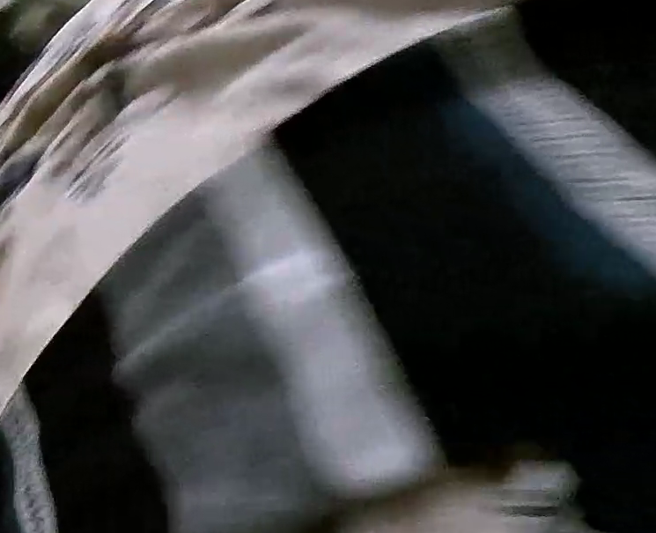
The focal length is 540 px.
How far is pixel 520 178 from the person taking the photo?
16.4 centimetres

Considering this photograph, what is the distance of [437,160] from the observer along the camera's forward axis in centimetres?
18.0

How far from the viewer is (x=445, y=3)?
8.79 inches

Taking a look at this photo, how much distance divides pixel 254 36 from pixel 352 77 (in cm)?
9.0

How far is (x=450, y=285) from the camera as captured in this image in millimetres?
157

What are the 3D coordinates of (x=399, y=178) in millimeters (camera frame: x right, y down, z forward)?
(23, -30, 183)

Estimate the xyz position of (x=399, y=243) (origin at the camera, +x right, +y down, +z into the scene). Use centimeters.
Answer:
(2.2, -0.7, 17.1)

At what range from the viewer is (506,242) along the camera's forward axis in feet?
0.51

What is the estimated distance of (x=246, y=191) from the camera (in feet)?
0.69

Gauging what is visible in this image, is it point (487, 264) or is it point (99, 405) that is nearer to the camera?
point (487, 264)

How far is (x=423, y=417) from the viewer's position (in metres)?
0.15

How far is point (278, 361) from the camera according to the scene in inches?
6.78

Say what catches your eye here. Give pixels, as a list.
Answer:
- floral bedsheet (333, 14)

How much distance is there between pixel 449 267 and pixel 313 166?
7.1 centimetres

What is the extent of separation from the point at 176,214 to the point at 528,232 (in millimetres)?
147

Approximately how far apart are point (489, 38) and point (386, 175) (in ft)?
0.24
